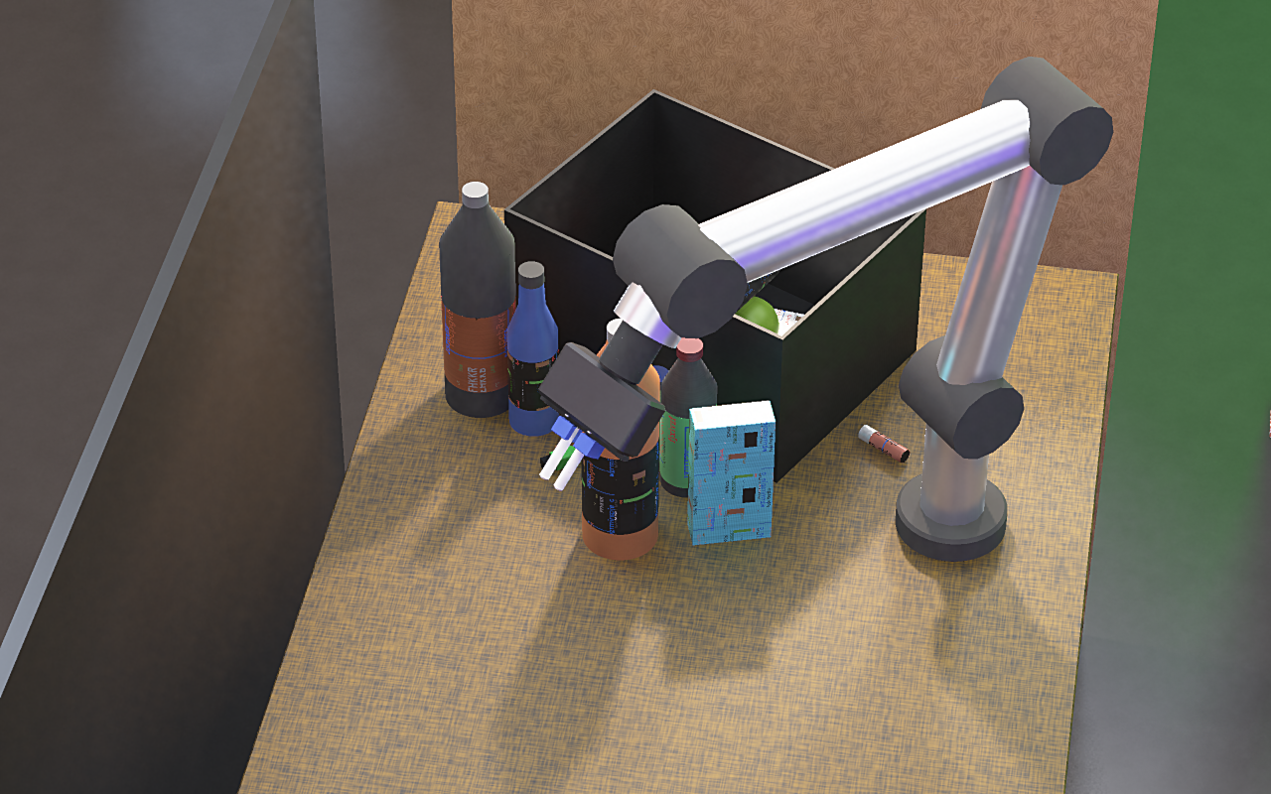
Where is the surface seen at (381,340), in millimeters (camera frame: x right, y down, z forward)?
(-401, -89, 5686)

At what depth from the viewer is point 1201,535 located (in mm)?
5355

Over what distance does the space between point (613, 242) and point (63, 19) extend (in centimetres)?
214.3

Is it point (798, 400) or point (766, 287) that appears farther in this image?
point (766, 287)

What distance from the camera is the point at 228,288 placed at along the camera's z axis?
4.193 meters

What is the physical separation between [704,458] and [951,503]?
290 millimetres

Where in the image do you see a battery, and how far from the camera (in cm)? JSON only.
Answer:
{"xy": [884, 444], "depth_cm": 425.0}

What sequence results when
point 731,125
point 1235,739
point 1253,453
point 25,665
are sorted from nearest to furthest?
point 25,665 < point 731,125 < point 1235,739 < point 1253,453

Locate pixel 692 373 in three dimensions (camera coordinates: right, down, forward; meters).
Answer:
(0.065, -0.027, 4.097)

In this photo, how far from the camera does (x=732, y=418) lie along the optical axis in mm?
4038

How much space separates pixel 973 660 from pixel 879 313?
0.482 m

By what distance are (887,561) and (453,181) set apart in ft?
6.700

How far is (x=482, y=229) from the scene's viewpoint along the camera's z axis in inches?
163.21

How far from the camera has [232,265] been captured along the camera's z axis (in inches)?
165.33

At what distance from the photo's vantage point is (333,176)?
6.007 metres

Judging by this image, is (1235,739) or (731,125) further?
(1235,739)

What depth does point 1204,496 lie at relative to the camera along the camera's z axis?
5420 mm

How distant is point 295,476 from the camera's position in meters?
4.667
